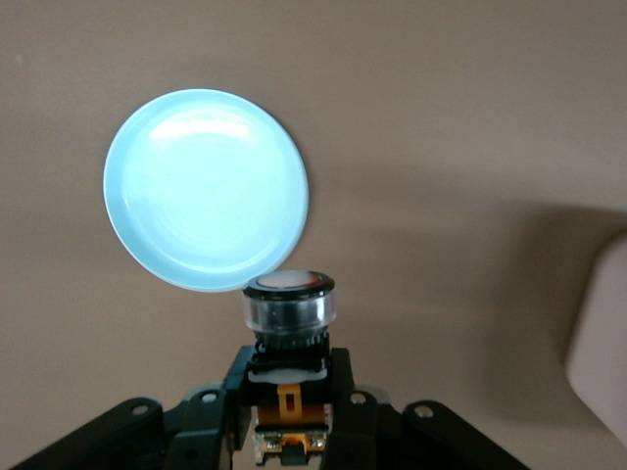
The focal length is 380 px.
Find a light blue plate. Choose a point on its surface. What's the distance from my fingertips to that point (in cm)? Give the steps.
Where the fingertips would meet: at (292, 382), depth ≈ 16.4 cm
Light blue plate: at (206, 178), depth ≈ 35.5 cm
Forward = object depth - fingertip depth = 35.5 - 16.4 = 19.1 cm
Right of the fingertips ≈ -9.3 cm
Down from the fingertips ≈ -11.9 cm
Straight-line distance = √(forward² + right² + down²) = √(19.1² + (-9.3)² + (-11.9)²) = 24.3 cm
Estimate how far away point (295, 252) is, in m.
0.383
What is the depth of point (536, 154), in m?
0.368
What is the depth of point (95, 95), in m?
0.342
